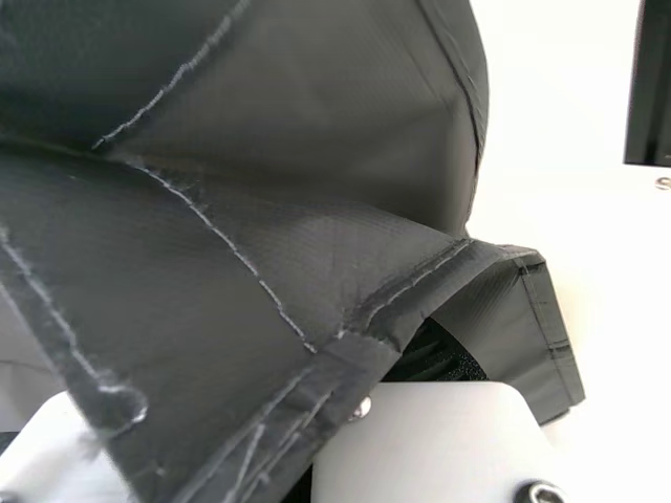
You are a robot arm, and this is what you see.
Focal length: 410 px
how far away is the surface at (594, 300) from the camera in this shot
Round it.
Answer:
14 in
From this vantage point, how far off is the surface at (563, 148)? Round it.
Answer:
16 in
How far does the camera sit from the surface at (519, 176)? Round it.
Answer:
17 in
Which is the more faraway one, the surface at (626, 433) or the surface at (496, 124)?
Answer:
the surface at (496, 124)
Is the camera more than 7 in away from the surface at (536, 178)?
Answer:
yes
So how far away from us is the surface at (553, 212) in this picture? Round it.
Answer:
16 in
